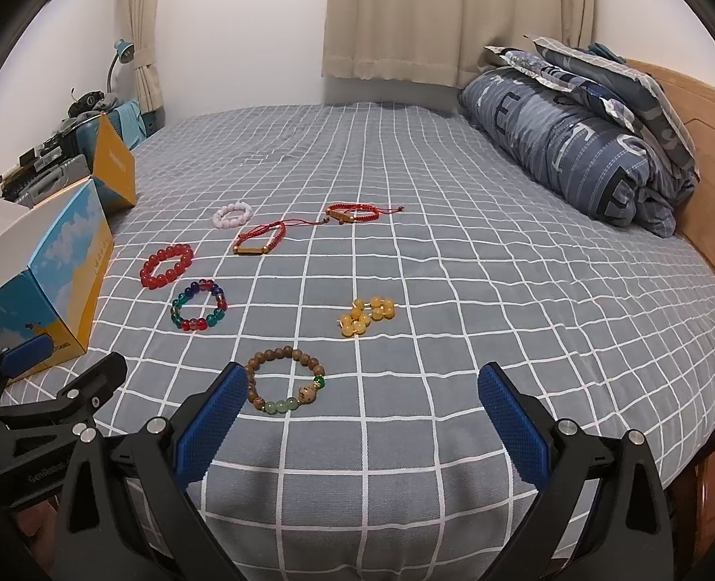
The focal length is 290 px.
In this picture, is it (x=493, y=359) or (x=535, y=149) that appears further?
(x=535, y=149)

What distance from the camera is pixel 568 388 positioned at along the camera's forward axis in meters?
0.182

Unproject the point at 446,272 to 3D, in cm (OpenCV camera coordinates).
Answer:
(9.5, -1.9, 29.6)

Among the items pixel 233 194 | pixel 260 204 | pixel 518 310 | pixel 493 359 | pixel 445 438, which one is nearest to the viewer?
pixel 445 438

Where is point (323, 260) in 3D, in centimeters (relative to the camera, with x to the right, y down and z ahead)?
(-3.6, -3.2, 30.2)

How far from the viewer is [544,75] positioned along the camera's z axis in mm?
498

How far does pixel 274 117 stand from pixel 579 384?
1179 mm

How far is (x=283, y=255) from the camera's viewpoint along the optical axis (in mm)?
307

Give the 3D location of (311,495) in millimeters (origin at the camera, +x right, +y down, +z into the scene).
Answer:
(-27, 119, 133)

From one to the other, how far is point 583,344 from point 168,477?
324 mm

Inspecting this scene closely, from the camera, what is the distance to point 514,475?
137mm

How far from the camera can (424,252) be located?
0.323 metres

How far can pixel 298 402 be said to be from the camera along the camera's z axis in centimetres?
17.9

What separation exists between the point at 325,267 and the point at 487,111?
0.909m

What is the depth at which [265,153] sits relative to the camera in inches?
26.57

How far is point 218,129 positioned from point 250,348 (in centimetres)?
103.4

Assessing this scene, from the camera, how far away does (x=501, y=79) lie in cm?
70.7

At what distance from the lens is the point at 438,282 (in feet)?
0.934

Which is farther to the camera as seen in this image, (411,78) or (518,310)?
(411,78)

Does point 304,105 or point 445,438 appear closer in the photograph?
point 445,438

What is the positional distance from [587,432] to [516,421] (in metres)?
0.165

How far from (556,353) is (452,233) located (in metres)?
0.207

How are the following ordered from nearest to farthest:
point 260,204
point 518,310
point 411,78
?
1. point 518,310
2. point 260,204
3. point 411,78
